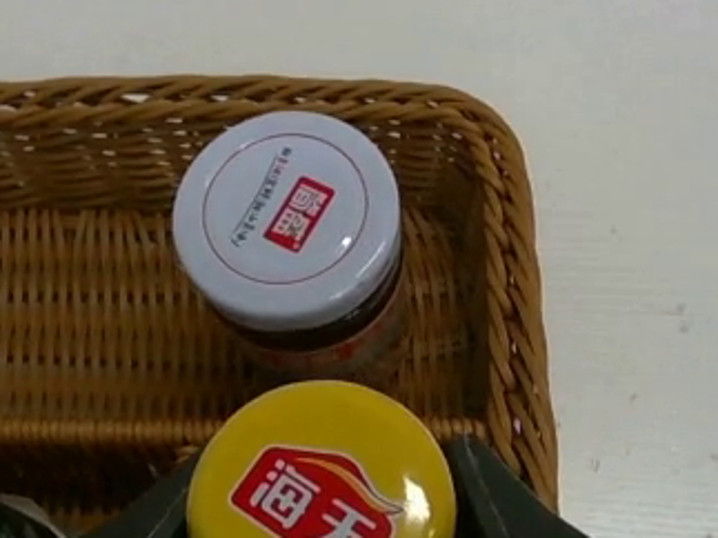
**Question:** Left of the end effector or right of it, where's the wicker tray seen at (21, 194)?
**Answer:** left

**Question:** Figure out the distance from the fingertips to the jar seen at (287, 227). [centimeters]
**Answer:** 9.7

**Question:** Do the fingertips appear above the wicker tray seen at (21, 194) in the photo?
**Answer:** no

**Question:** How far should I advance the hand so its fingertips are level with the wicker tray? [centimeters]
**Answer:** 18.3

